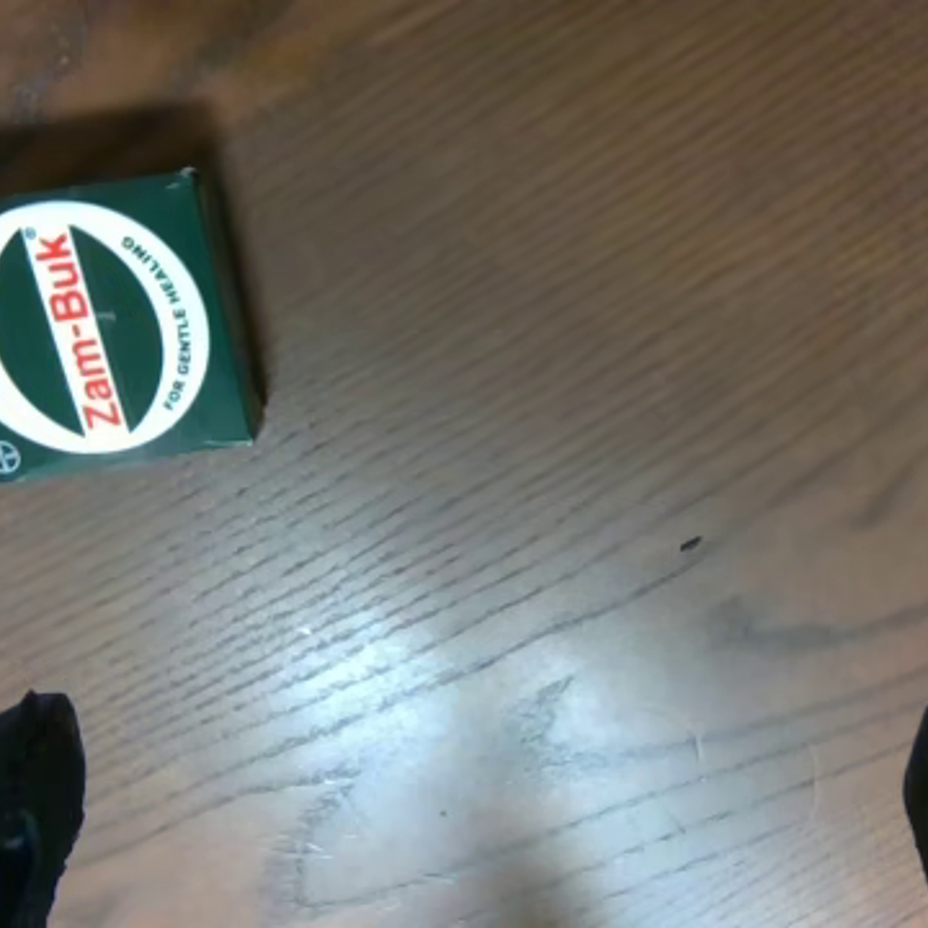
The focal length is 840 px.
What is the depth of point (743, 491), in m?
0.24
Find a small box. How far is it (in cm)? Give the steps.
Position in the image: (96, 349)
Edge pixels: (60, 192), (104, 464)
Span in the image = sqrt((104 - 60)**2 + (464 - 192)**2) = 276 px
Real span ~ 6.0 cm
Distance from the camera = focal length * real span / span in the image = 840 * 6.0 / 276 = 18.3 cm
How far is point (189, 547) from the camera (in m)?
0.23
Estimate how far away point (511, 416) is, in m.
0.23
